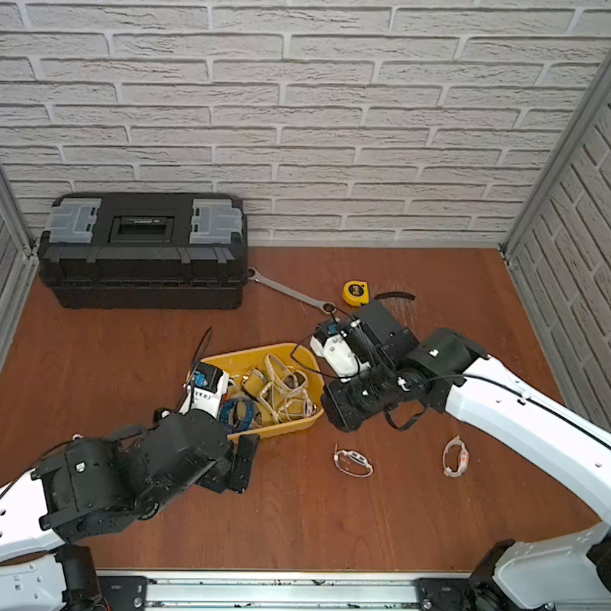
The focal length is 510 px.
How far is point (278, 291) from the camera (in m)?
1.143
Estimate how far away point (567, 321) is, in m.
1.063
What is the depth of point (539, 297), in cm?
116.7
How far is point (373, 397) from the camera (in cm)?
65.8
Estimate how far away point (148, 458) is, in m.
0.494
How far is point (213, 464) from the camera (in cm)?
50.6
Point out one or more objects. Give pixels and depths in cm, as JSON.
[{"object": "beige strap watch", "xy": [287, 387], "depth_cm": 95.4}, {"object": "black grey toolbox", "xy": [118, 250], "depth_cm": 97.8}, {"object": "silver combination wrench", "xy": [254, 274], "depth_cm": 116.2}, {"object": "yellow tape measure", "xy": [355, 292], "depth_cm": 111.0}]
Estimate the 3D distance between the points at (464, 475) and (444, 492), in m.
0.049
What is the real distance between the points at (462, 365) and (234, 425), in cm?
48.4
